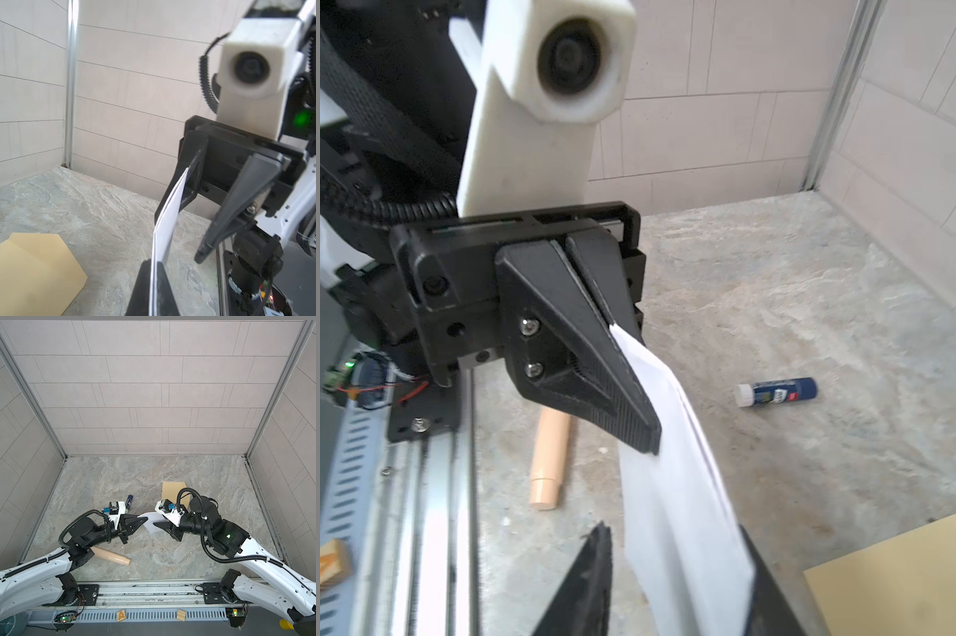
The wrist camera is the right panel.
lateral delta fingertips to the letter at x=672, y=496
right by 3 millimeters
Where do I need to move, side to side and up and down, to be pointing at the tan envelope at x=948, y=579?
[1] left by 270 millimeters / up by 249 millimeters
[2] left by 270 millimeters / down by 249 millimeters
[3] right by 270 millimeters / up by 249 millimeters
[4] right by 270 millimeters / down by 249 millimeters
[4] right by 270 millimeters / down by 249 millimeters
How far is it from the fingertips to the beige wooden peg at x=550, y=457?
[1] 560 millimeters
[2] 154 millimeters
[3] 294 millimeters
[3] 294 millimeters
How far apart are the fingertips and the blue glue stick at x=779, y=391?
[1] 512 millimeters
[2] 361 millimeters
[2] 361 millimeters
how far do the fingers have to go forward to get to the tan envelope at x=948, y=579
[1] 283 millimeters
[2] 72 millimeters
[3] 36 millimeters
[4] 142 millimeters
[4] 142 millimeters
